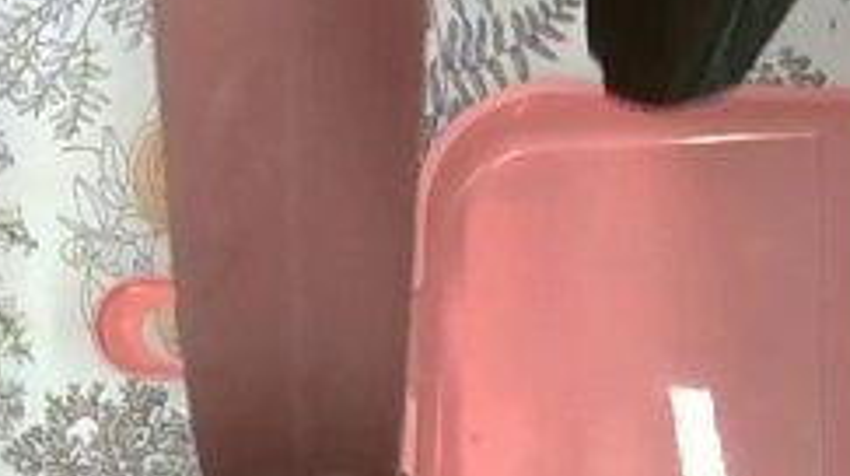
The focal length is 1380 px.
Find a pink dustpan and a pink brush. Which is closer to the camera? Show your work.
Pink dustpan: at (634, 344), depth: about 36.8 cm
Pink brush: at (285, 103), depth: about 7.4 cm
Comparison: 7.4 < 36.8
Answer: pink brush
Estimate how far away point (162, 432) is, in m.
0.384
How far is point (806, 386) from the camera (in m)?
0.361
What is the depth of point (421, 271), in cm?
37.4
